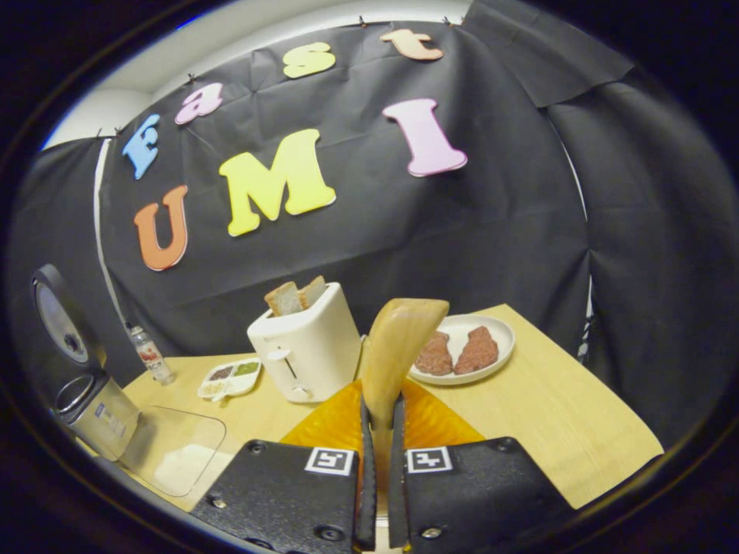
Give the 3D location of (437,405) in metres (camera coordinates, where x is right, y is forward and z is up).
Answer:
(0.030, 0.097, -0.065)

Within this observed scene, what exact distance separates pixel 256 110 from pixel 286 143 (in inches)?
8.90

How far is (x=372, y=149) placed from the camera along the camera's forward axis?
631 mm

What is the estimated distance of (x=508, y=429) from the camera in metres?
0.209

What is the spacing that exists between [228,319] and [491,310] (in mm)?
785

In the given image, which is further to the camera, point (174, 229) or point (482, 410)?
point (174, 229)

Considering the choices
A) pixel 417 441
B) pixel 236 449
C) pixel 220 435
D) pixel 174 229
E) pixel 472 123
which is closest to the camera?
pixel 417 441

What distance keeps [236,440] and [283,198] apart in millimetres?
686

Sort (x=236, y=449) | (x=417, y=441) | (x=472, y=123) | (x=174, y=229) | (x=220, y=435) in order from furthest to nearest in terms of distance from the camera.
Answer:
(x=174, y=229) > (x=472, y=123) > (x=220, y=435) > (x=236, y=449) > (x=417, y=441)

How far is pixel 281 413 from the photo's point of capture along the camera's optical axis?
341 mm

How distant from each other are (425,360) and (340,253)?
40.6 centimetres

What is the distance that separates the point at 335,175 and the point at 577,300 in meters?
0.919

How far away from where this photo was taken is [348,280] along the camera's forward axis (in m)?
0.692

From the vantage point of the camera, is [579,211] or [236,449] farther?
[579,211]

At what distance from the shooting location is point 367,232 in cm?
66.7

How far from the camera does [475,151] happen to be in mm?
602

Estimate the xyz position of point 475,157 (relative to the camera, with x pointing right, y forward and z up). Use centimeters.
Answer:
(30.4, 60.6, 39.5)

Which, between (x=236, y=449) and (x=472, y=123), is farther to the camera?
(x=472, y=123)

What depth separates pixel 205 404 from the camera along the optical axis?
37.8cm

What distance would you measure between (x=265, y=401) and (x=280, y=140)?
79.6 centimetres

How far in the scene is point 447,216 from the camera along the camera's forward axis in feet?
2.120

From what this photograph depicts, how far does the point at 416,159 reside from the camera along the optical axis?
619 millimetres

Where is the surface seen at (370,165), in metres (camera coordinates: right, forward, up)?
(0.001, 0.640, 0.351)
